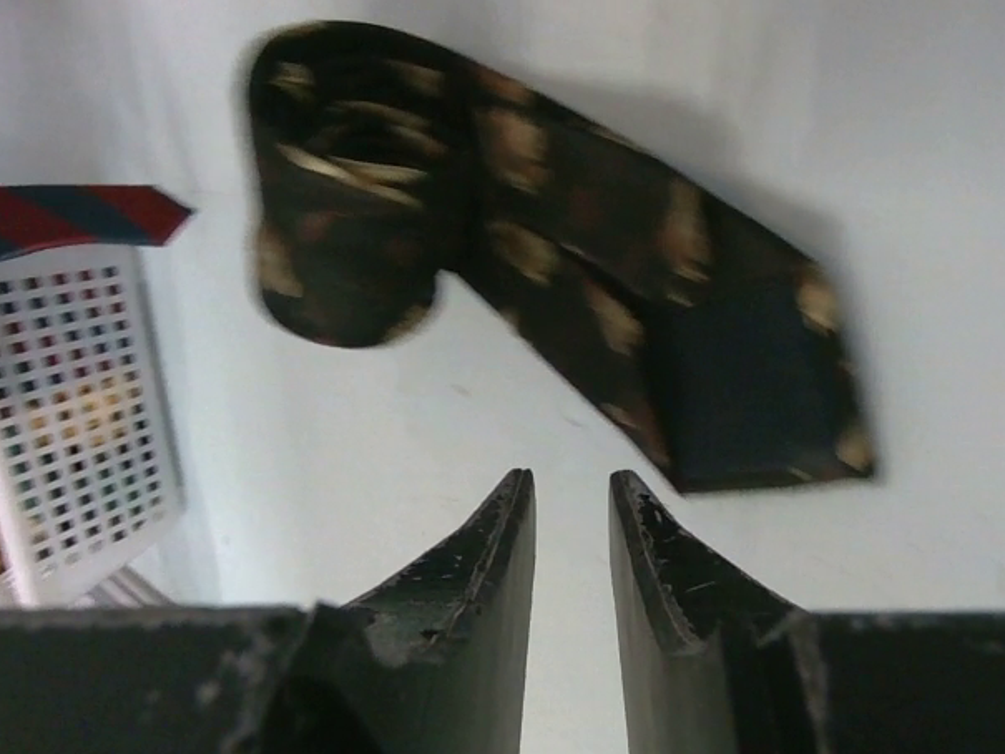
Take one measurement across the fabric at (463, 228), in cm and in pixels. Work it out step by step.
Physical span ≈ 17.4 cm
Endpoints: (252, 143), (856, 387)
Apparent span = √((856 − 252)² + (387 − 143)²) = 651 px
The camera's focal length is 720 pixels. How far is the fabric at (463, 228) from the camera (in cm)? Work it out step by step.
Depth = focal length × physical span ÷ apparent span = 720 × 17.4 ÷ 651 = 19.2 cm
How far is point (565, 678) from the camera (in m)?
0.280
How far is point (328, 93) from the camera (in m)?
0.215
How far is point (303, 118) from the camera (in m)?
0.210
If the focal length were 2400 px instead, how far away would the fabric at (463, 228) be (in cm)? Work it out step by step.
Depth = focal length × physical span ÷ apparent span = 2400 × 17.4 ÷ 651 = 64.1 cm
